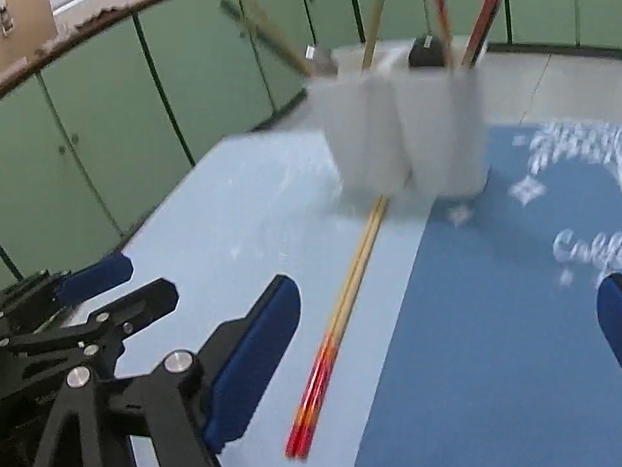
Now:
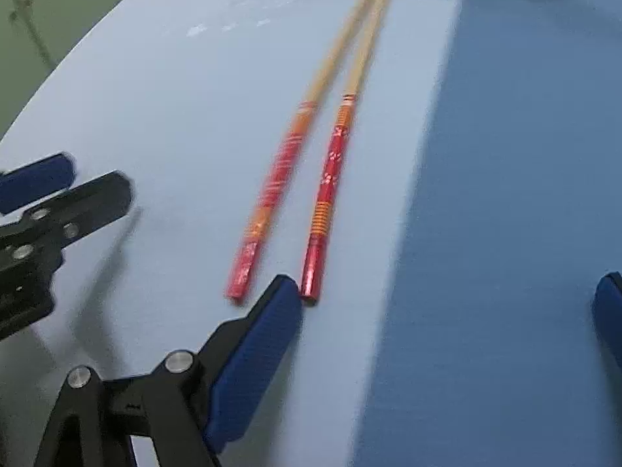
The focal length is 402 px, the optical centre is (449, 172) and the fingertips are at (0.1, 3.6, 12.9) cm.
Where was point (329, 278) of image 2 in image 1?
[315, 446]
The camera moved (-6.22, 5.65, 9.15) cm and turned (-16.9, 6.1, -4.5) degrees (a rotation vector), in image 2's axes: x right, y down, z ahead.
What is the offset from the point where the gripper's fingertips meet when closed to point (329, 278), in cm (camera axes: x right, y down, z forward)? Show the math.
Same point in image 1: (315, 446)
Lens distortion: too large to triangulate
Estimated depth ≈ 12.0 cm
Right of the camera ≈ -3.8 cm
Down from the camera ≈ 3.3 cm
From the fingertips = (right, down, depth) − fingertips = (-3.8, 3.3, 12.0) − (0.1, 3.6, 12.9) = (-3.9, -0.3, -0.9) cm
Between the fingers? maybe
